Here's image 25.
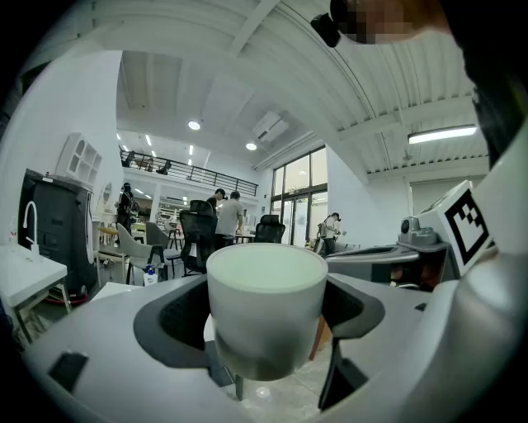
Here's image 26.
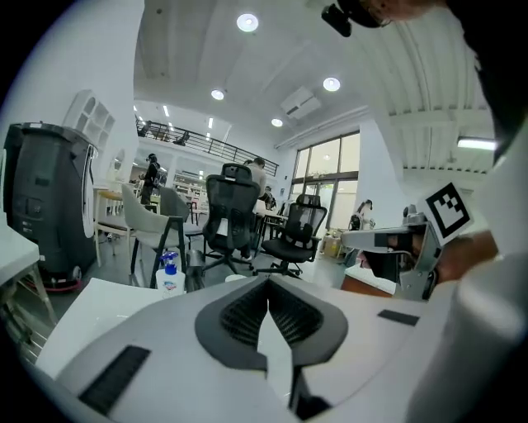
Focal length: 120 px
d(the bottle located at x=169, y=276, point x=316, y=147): 6.29 meters
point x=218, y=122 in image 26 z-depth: 5.14 meters
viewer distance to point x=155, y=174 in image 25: 4.43 meters
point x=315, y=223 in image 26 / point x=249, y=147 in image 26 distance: 5.68 meters
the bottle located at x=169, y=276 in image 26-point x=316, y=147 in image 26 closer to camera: The bottle located at x=169, y=276 in image 26
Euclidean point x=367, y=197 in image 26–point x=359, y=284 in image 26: 3.19 meters
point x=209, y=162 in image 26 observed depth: 5.08 meters
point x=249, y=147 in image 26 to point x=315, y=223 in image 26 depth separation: 4.29 meters
